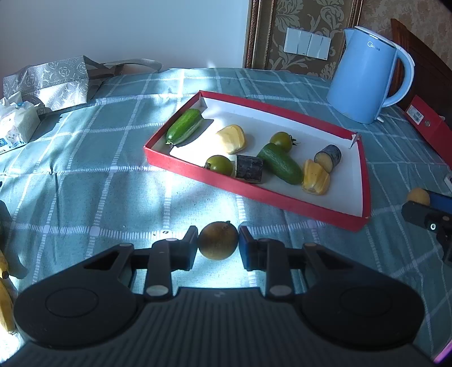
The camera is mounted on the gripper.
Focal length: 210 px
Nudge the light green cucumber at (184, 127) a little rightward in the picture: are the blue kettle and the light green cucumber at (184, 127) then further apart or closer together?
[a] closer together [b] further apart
[a] closer together
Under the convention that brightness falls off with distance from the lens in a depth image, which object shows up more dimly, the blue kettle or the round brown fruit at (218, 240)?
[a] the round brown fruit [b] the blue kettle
[b] the blue kettle
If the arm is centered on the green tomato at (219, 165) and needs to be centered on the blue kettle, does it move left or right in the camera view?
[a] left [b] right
[b] right
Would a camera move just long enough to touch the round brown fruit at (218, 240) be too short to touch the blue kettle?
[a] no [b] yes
[b] yes
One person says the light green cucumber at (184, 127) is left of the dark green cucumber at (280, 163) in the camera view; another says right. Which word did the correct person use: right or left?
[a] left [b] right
[a] left
